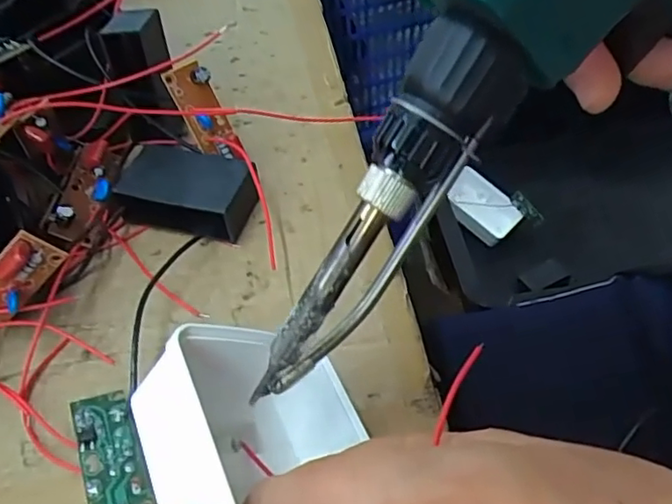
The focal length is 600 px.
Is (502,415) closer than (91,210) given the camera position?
No

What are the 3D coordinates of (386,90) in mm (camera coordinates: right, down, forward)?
(117, -379, 1406)

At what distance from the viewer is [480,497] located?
0.089 meters

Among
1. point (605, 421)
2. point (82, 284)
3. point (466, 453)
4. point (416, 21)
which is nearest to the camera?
point (466, 453)

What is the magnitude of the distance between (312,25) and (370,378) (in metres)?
0.206

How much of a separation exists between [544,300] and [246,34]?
0.918 ft

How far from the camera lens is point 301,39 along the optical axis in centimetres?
30.7

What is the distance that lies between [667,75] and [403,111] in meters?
0.097

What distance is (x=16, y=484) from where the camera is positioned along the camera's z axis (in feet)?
0.586

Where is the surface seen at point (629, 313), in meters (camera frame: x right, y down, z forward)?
(0.193, 0.041, 0.396)

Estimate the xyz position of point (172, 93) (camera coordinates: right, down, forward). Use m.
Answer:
(-0.065, -0.063, 0.238)

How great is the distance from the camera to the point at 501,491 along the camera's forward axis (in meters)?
0.090

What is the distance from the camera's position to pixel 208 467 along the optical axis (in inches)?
4.85

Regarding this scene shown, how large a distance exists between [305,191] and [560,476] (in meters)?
0.167

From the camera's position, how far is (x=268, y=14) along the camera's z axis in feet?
1.066

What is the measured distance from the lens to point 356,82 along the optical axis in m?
1.367

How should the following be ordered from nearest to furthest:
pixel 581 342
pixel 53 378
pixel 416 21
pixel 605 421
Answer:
1. pixel 53 378
2. pixel 605 421
3. pixel 581 342
4. pixel 416 21

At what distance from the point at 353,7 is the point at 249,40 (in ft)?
3.200

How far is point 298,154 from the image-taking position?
25.6 cm

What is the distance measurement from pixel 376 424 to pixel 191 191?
107 mm

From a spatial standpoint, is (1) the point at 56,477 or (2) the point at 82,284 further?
(2) the point at 82,284

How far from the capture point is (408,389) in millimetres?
188

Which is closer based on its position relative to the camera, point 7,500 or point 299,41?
point 7,500
